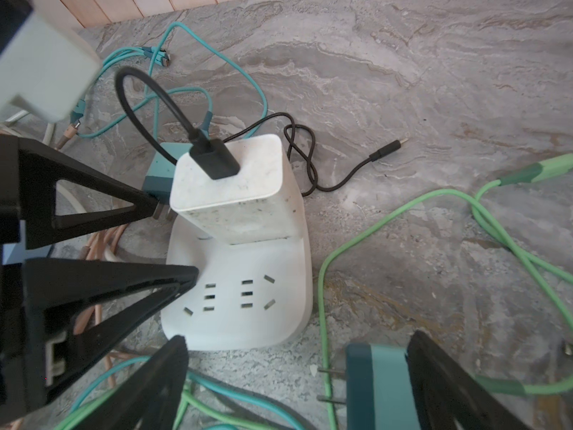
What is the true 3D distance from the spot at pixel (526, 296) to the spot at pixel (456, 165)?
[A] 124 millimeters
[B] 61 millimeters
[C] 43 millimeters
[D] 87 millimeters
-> D
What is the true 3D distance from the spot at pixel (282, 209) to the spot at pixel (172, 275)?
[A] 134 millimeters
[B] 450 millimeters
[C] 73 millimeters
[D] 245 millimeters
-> C
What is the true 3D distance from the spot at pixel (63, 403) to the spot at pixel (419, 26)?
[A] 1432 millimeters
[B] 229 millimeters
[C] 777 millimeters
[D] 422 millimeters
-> D
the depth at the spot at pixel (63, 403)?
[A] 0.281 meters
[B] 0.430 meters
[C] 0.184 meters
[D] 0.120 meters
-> C
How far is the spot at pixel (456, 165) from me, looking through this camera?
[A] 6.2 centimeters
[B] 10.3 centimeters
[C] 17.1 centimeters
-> C
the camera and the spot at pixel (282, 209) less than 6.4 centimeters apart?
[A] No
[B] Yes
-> A
